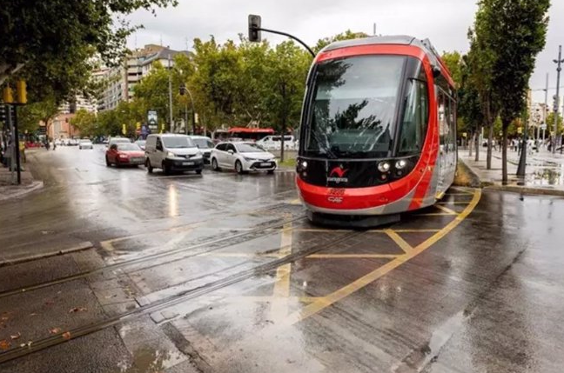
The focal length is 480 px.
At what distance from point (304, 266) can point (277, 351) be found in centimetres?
255

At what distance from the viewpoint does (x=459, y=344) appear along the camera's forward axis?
4004 millimetres

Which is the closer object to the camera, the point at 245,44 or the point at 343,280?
the point at 343,280

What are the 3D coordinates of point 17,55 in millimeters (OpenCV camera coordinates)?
(-6283, -3126, 11286)

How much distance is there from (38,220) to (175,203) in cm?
347

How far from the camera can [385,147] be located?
8.48 meters

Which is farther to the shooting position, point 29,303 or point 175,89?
point 175,89

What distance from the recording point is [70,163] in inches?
1352

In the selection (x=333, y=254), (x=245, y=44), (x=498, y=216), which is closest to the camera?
(x=333, y=254)

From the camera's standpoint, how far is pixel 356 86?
899 cm

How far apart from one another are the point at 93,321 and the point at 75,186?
15212 millimetres

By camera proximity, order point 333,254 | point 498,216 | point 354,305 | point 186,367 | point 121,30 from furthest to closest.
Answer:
point 121,30 → point 498,216 → point 333,254 → point 354,305 → point 186,367

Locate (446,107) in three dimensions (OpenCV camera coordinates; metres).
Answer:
(4.00, -1.93, 11.67)

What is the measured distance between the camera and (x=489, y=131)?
24684mm

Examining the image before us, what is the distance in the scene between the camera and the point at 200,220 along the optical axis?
10206mm

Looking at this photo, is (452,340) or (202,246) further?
(202,246)

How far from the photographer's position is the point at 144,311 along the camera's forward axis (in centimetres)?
481

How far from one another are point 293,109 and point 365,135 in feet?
71.6

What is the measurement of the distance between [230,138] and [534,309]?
192 ft

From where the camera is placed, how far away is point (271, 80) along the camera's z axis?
29982 mm

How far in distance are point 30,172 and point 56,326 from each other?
24.3m

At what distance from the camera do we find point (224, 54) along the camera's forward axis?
1915 inches

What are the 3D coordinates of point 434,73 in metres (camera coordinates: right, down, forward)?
(3.08, -2.28, 9.66)
